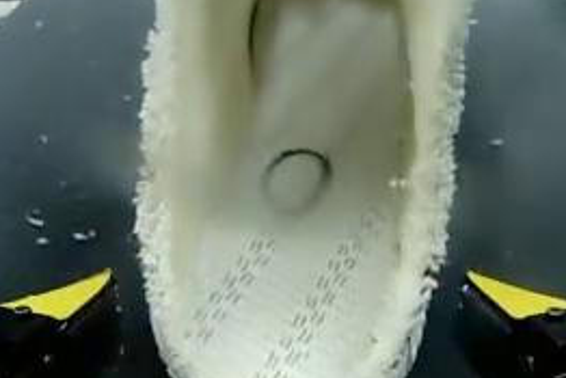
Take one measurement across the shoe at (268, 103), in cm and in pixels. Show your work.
Physical size ≈ 8.0 cm
Opposite edges: (146, 97), (459, 113)
Size in the image = √((459 - 146)² + (113 - 97)²) = 313 px
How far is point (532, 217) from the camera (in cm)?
17.2
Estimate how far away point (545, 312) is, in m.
0.07
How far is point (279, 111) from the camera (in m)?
0.18
